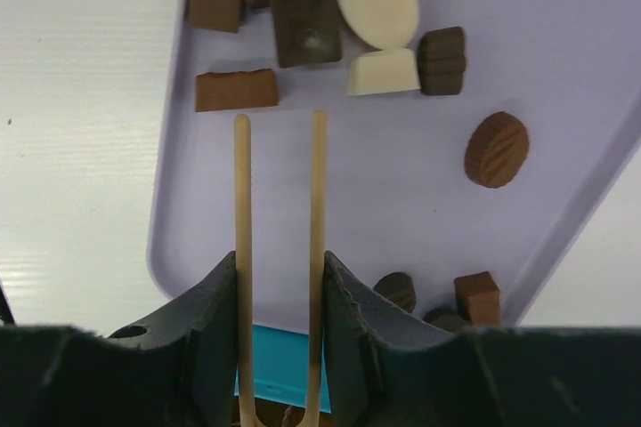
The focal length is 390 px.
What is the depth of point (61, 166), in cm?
19.7
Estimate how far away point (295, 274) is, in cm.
22.5
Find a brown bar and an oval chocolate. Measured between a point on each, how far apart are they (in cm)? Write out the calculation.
Brown bar: pixel (243, 89), depth: about 16.2 cm
Oval chocolate: pixel (499, 142), depth: about 17.7 cm
Offset across the image: about 11.9 cm
Depth offset = 17.7 - 16.2 = 1.5 cm
Total distance = sqrt(offset across the image^2 + depth offset^2) = sqrt(11.9^2 + 1.5^2) = 12.0 cm
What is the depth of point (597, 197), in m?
0.20
